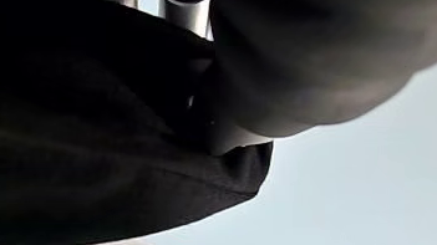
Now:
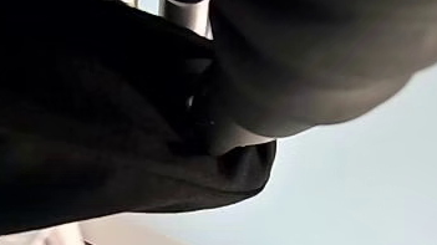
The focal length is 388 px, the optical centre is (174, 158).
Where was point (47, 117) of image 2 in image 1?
moved
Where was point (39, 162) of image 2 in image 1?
moved
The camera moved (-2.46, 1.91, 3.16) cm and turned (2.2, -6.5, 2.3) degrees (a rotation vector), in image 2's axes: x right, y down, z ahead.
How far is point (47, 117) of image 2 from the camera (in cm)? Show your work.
In image 1: it moved, so can't triangulate
Estimated depth ≈ 12.3 cm
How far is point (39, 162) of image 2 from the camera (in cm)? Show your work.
In image 1: it moved, so can't triangulate
Estimated depth ≈ 12.5 cm
